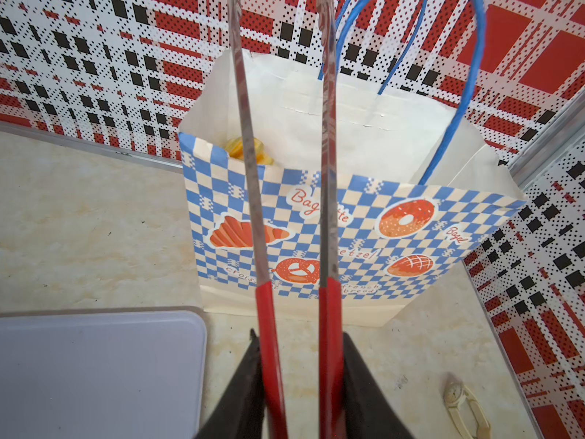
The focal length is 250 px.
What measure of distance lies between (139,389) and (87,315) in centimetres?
10.8

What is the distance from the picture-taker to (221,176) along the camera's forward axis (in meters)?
0.166

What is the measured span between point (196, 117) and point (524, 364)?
0.629m

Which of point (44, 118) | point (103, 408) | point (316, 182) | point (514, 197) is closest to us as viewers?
point (316, 182)

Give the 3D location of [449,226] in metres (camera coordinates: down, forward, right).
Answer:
(0.006, 0.212, 0.139)

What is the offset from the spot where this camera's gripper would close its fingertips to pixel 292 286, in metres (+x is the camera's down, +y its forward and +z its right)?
(0.020, 0.176, -0.001)

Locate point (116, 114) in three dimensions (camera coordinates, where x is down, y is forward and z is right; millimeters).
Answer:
(-203, 512, -360)

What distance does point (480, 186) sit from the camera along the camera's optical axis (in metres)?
0.224

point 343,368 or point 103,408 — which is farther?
point 103,408

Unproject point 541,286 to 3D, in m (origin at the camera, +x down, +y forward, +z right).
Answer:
(0.112, 0.423, 0.443)

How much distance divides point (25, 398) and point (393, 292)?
41.0cm

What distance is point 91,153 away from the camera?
499mm

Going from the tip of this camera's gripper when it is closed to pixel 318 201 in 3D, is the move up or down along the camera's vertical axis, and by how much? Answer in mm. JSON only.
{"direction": "up", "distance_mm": 61}

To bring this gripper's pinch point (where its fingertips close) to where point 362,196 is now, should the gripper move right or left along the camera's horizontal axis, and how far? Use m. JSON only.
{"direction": "right", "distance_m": 0.048}

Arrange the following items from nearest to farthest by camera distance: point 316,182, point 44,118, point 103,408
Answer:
point 316,182 < point 103,408 < point 44,118

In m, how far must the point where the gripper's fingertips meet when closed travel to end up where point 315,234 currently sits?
0.112

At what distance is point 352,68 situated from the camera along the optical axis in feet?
1.334

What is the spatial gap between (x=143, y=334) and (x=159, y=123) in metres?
0.391

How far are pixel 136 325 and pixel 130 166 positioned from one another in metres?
0.311

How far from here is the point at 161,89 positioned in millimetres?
467

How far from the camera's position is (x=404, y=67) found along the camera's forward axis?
39.6cm

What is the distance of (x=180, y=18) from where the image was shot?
38.2 cm

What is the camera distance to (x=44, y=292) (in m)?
0.330

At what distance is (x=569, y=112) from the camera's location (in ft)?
1.295

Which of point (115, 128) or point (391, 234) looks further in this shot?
point (115, 128)

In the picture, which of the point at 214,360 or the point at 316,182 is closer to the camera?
the point at 316,182

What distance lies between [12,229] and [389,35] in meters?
0.624
